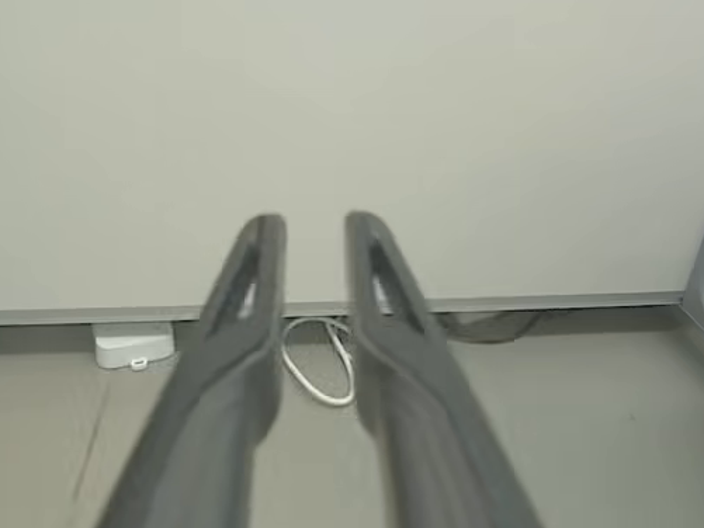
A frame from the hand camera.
Which object lies further away from the lens, point [135, 42] or point [635, 153]?
Answer: Point [635, 153].
Which object lies further away from the lens, point [697, 417] or point [439, 107]?
Answer: Point [697, 417].
Distance of point [595, 106] from the lens?
Answer: 741 millimetres.
Depth reading at point [491, 97]?
Answer: 720 millimetres.
Guess how far point [683, 176] is from the lens.
Answer: 807 millimetres.
How far do you reckon point [635, 153] is from point [595, 106]?
Answer: 84 millimetres.
So how far is point [683, 176] from point [491, 97]?
Answer: 267 millimetres.
